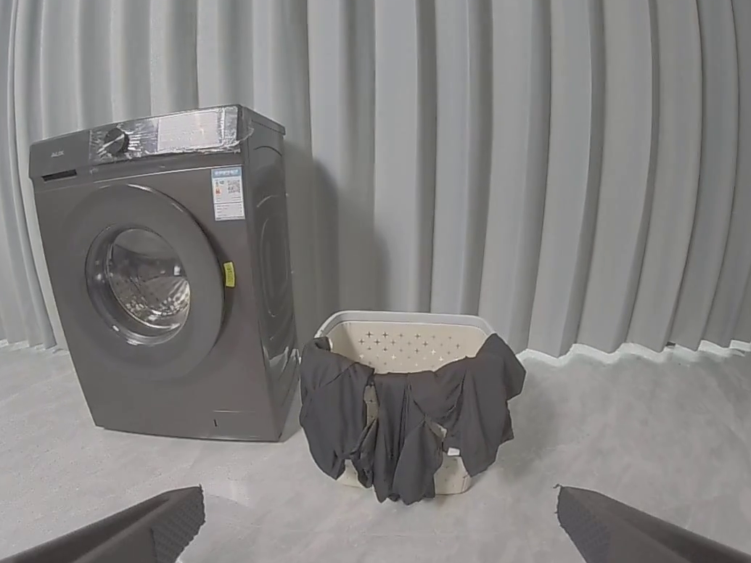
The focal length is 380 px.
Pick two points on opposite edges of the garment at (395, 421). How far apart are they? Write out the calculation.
Actual span ≈ 39.7 cm
Endpoints: (305, 425), (509, 416)
Apparent span = √((509 - 305)² + (425 - 416)²) = 204 px
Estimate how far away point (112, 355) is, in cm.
84.5
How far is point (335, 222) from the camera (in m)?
1.244
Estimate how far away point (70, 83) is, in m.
1.120
